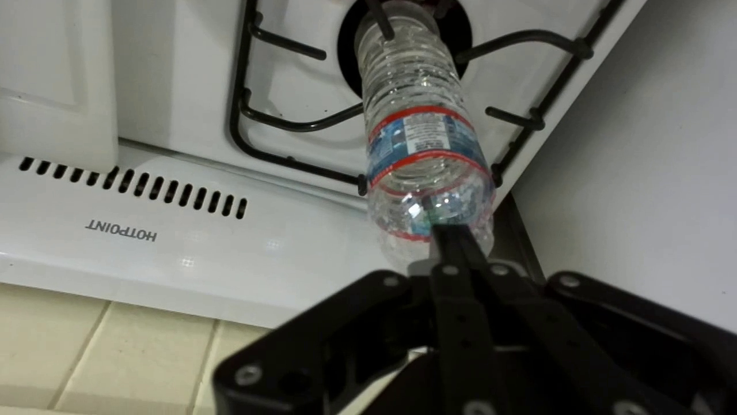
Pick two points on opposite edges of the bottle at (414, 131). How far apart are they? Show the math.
Physical size ~ 5.0 cm
Opposite edges: (368, 140), (469, 121)
Apparent size = sqrt((469 - 368)**2 + (140 - 121)**2) = 103 px
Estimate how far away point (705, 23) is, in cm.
28.1
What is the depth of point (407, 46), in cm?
25.8
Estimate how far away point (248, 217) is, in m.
0.34
